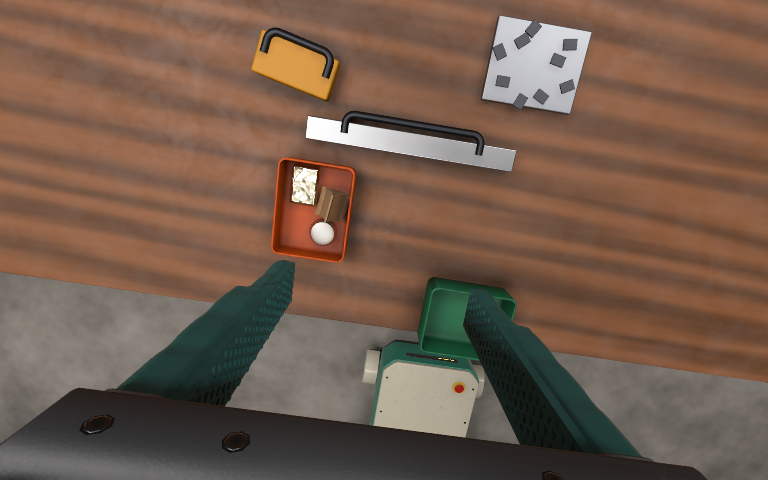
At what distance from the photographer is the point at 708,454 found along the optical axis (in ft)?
5.375

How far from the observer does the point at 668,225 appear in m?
0.516

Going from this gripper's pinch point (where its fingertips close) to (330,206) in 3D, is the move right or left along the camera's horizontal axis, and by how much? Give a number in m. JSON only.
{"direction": "left", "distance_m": 0.066}

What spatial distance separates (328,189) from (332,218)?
0.135ft

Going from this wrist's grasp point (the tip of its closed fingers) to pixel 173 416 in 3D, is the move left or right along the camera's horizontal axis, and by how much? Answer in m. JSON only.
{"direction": "left", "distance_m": 0.038}

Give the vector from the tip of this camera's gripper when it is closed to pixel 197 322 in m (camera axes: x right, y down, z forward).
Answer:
(-0.061, -0.003, -0.085)

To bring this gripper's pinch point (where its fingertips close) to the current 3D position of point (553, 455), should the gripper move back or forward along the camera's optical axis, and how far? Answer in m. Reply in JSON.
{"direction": "back", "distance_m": 0.133}

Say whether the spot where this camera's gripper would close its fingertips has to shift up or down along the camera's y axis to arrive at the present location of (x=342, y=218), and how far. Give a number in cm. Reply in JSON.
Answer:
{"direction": "up", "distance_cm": 6.1}

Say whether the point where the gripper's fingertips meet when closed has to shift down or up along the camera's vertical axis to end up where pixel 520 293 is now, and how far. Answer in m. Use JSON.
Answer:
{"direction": "down", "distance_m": 0.049}

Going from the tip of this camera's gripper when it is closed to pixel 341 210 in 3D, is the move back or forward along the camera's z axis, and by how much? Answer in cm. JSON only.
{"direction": "forward", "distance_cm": 28.9}

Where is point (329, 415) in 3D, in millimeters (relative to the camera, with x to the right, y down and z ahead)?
(-240, 774, 1583)

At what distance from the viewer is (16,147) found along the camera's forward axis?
487 millimetres

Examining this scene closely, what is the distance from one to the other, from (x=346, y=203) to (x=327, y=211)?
45mm

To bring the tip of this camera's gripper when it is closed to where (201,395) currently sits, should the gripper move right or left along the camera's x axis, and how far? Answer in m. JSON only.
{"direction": "left", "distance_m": 0.048}

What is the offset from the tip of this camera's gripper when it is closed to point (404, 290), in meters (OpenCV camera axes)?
(0.033, 0.044, 0.332)

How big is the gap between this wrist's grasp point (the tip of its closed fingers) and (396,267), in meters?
0.324

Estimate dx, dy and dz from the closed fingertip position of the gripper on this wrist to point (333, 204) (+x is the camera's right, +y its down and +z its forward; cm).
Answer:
(-6.4, -7.8, 26.5)

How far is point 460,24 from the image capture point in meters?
0.453

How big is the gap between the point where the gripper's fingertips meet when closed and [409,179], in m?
0.317

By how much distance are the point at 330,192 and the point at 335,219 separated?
3.8 centimetres
